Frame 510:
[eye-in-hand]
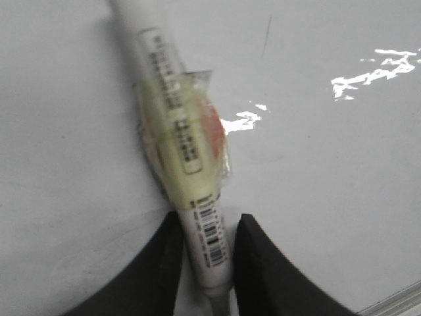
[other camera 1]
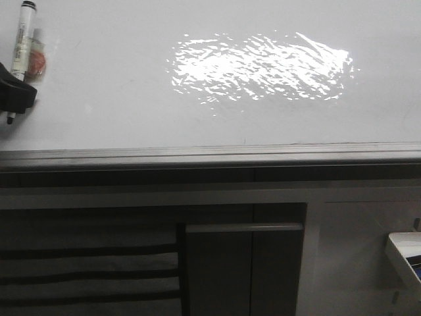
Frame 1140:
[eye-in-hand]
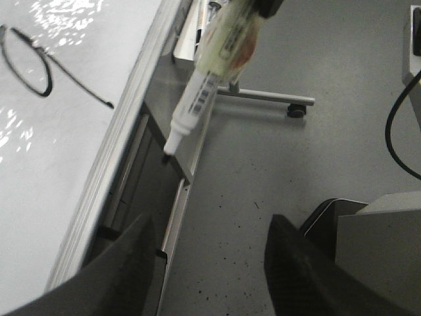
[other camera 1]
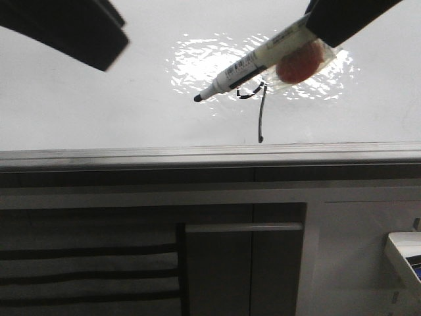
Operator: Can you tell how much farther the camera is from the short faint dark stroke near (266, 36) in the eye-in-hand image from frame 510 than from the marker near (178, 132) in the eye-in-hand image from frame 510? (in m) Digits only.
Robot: 0.032
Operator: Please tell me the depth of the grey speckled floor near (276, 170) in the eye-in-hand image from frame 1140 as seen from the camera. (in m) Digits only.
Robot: 1.109
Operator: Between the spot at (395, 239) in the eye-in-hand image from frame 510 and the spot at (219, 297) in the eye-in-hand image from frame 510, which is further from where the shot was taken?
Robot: spot at (395, 239) in the eye-in-hand image from frame 510
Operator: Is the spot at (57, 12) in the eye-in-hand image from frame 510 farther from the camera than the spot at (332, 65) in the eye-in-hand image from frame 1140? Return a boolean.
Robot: False
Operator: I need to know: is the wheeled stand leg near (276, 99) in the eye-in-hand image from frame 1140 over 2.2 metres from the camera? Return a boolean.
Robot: False
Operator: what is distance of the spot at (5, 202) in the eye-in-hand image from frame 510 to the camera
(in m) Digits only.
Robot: 0.110
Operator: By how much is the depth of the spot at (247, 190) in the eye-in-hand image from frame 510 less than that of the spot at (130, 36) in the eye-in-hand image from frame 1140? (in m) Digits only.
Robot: 0.185
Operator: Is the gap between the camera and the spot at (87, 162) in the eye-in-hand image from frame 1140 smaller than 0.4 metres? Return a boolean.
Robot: True
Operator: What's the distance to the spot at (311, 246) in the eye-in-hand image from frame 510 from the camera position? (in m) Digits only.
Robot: 0.137
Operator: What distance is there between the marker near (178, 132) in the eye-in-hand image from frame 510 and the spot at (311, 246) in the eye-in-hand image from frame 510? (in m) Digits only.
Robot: 0.081
